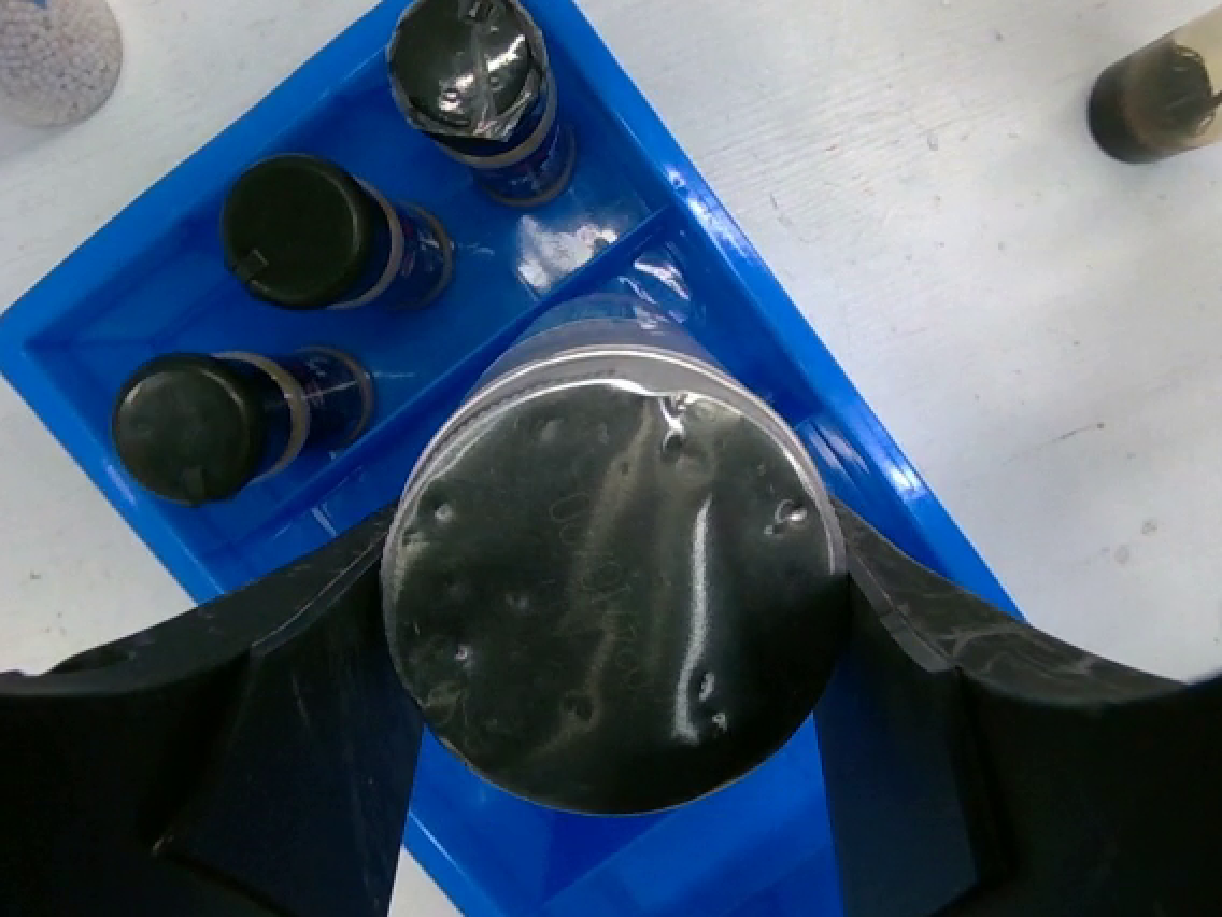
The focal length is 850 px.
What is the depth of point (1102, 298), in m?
0.335
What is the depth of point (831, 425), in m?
0.258
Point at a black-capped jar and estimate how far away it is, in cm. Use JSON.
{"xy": [315, 237], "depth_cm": 22.0}
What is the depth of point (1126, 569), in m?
0.347
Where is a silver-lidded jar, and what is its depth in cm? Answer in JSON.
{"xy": [616, 586], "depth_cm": 10.1}
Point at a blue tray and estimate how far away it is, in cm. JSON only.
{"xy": [224, 545], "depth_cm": 26.7}
